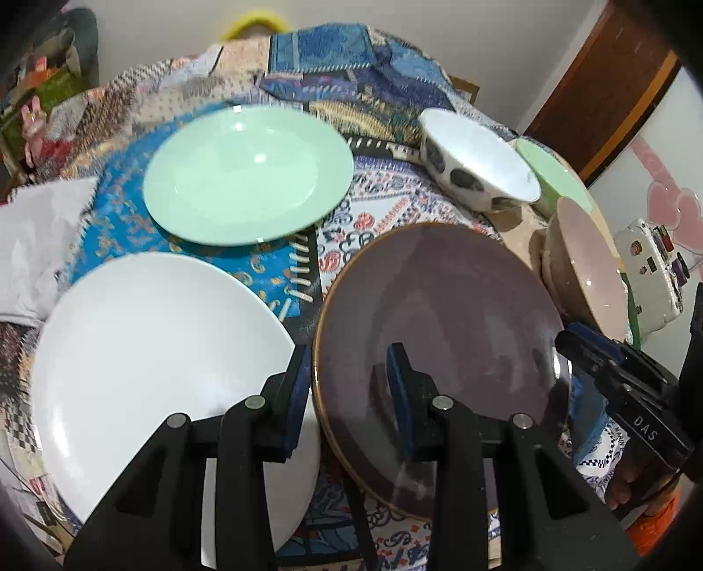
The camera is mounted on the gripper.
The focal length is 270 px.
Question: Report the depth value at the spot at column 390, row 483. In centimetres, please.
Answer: 9.9 cm.

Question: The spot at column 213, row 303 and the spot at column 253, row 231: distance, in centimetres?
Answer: 5.6 cm.

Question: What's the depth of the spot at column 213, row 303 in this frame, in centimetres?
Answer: 14.1 cm.

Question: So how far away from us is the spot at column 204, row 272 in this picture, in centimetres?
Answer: 14.5 cm.

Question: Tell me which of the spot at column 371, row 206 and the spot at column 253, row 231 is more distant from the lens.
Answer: The spot at column 371, row 206.

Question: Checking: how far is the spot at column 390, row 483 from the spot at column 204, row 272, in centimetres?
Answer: 15.3 cm.

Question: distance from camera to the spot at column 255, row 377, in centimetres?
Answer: 13.1 cm.

